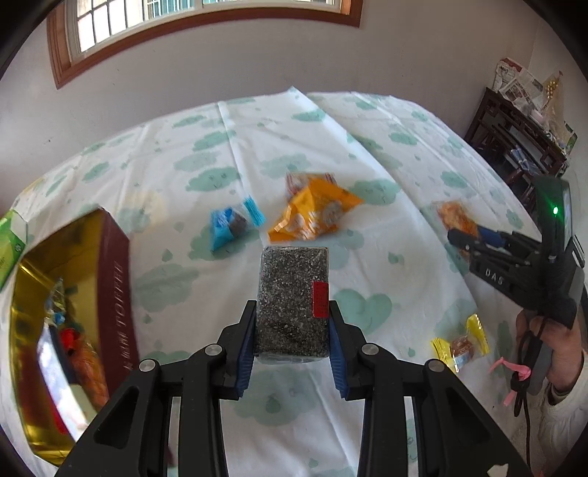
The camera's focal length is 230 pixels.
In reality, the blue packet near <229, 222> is 2.8 cm wide.
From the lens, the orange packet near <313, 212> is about 18.0 cm away.
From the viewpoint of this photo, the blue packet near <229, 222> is 18.8 cm away.
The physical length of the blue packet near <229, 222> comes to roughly 4.7 cm.
